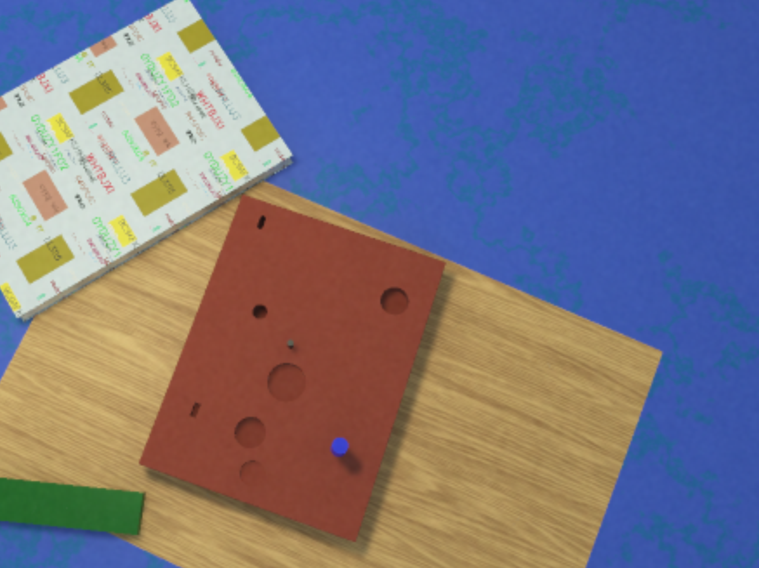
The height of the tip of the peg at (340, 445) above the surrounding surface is 0.036 m.
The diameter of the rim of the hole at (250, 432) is 0.022 m.
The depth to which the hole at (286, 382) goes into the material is 0.007 m.
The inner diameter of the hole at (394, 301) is 0.021 m.
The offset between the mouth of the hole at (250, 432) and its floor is 0.008 m.
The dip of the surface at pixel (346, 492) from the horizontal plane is 0°.
